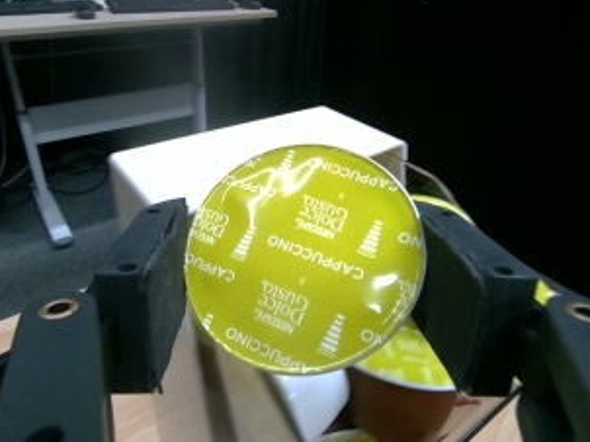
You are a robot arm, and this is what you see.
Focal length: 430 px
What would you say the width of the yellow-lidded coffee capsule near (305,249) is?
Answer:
around 5.1 cm
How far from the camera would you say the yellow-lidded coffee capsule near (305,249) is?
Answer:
around 9.0 cm
